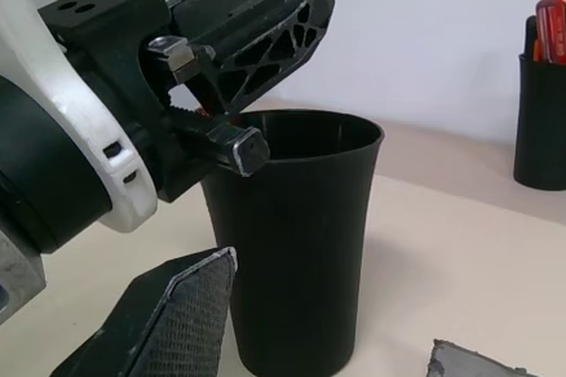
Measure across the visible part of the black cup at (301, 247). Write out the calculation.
Physical span ≈ 6.5 cm
Endpoints: (214, 236), (361, 255)
Apparent span = √((361 − 214)² + (255 − 236)²) = 148 px
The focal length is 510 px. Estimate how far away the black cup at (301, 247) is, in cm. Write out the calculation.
Depth = focal length × physical span / apparent span = 510 × 6.5 / 148 = 22.4 cm
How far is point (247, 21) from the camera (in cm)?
15.3
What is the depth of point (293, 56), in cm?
17.4
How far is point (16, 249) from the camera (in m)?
0.119
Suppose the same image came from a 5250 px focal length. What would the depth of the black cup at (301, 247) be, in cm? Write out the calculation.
Depth = focal length × physical span / apparent span = 5250 × 6.5 / 148 = 230.6 cm
